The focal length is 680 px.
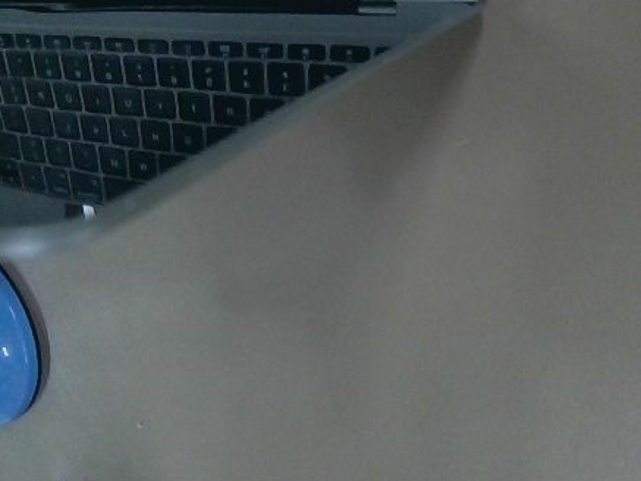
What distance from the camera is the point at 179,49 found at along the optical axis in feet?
0.672

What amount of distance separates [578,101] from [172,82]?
0.149m

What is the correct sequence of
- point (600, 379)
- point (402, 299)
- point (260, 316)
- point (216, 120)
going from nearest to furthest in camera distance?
point (216, 120) → point (600, 379) → point (402, 299) → point (260, 316)

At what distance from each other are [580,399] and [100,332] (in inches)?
9.98

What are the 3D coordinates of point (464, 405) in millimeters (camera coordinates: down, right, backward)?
(72, 63, -304)

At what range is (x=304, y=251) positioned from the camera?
12.21 inches

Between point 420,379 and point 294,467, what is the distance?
0.095 metres

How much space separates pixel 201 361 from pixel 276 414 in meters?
0.048

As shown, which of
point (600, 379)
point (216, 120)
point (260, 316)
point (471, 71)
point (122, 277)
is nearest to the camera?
point (216, 120)

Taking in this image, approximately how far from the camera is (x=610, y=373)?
0.889 ft

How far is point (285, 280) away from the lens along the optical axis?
0.321 metres

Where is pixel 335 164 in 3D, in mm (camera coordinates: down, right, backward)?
(-32, 6, -289)

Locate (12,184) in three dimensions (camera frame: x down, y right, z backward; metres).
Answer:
(-0.009, -0.048, -0.103)

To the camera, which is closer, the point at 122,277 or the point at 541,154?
the point at 541,154

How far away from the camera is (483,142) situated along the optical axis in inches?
10.21

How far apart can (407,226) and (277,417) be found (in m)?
0.131

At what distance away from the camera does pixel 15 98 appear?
0.156 m

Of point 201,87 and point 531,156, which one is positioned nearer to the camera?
point 201,87

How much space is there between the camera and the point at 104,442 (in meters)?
0.419

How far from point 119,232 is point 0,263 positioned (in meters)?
0.102

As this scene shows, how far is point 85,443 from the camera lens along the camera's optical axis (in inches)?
16.81

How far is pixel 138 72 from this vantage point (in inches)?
6.98

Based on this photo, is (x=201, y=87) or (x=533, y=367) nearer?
(x=201, y=87)
